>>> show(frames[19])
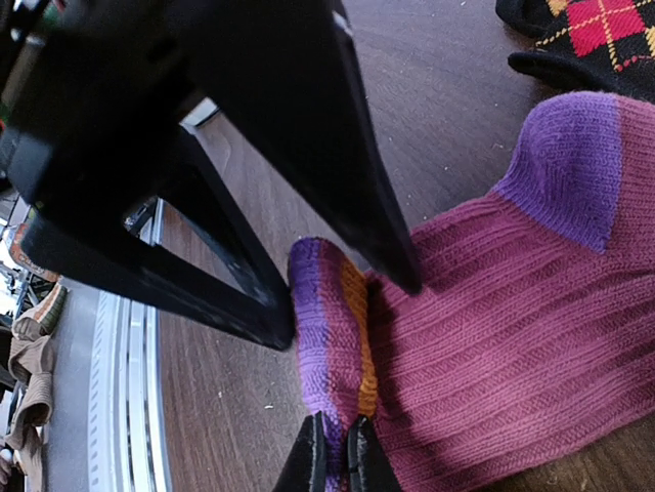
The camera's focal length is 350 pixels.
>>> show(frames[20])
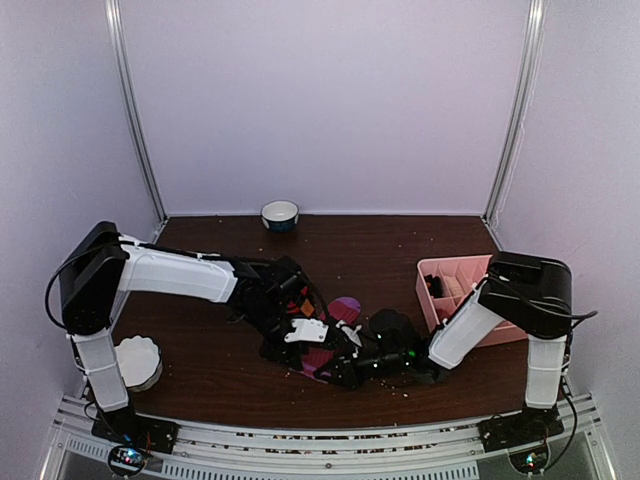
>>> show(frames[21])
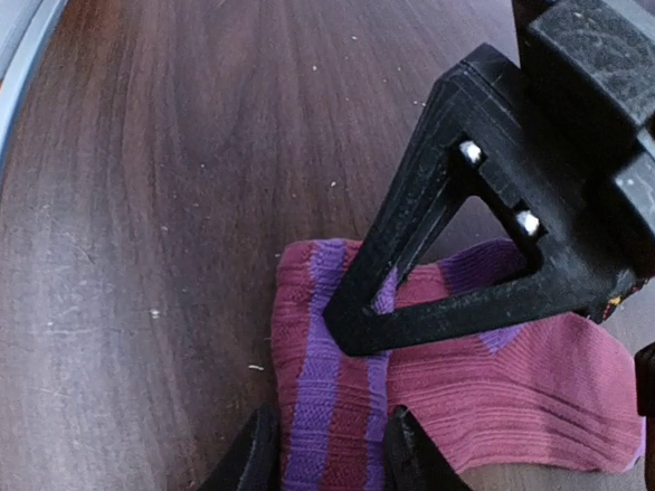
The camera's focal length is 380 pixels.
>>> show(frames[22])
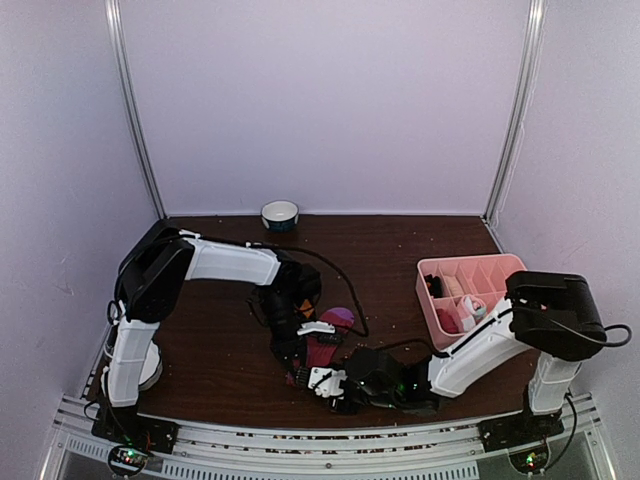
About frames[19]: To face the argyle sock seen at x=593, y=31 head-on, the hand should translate 10.4 cm right and 12.8 cm up.
